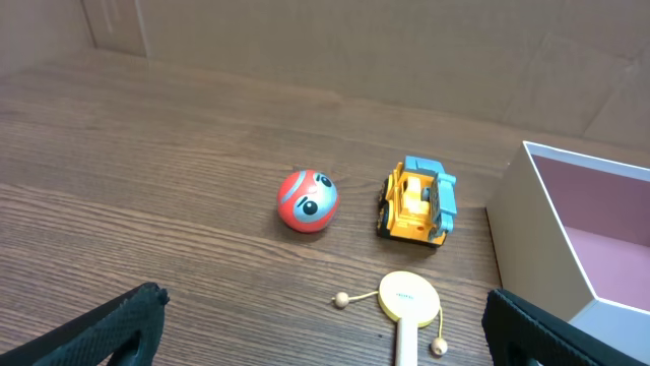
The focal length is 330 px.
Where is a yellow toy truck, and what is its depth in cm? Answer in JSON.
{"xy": [416, 218], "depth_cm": 29.1}
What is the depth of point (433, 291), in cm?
28.0
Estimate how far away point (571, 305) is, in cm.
20.7
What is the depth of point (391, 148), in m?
0.474
